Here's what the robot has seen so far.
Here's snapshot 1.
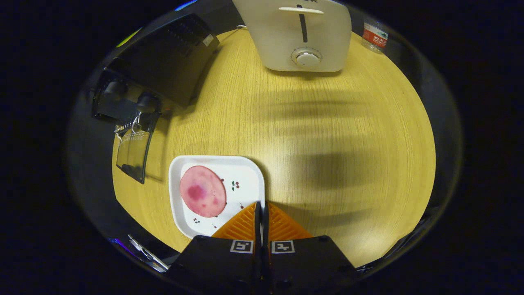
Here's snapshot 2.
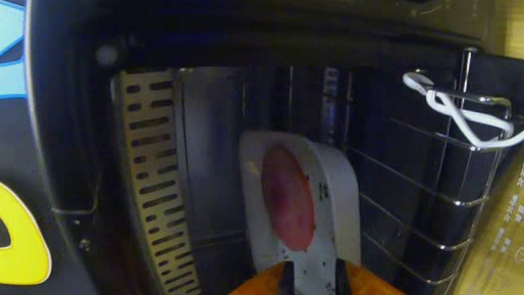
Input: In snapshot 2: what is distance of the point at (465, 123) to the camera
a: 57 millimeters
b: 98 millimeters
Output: b
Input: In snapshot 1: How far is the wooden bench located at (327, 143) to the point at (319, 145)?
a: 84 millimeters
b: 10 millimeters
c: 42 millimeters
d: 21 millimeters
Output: b
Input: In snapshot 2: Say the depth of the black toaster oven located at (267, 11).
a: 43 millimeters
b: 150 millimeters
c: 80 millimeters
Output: c
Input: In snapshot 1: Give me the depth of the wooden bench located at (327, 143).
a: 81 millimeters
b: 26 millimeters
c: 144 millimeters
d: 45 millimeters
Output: c
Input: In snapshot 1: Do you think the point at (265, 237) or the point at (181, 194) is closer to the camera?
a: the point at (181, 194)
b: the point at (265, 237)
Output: b
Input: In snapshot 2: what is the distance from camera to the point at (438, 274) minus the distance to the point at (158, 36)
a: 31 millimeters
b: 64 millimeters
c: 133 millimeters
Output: b
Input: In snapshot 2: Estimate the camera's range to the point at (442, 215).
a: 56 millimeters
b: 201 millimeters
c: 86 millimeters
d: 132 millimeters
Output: d
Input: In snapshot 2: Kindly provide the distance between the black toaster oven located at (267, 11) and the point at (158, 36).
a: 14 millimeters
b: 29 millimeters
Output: b
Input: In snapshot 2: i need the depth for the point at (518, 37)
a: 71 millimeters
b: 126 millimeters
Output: b
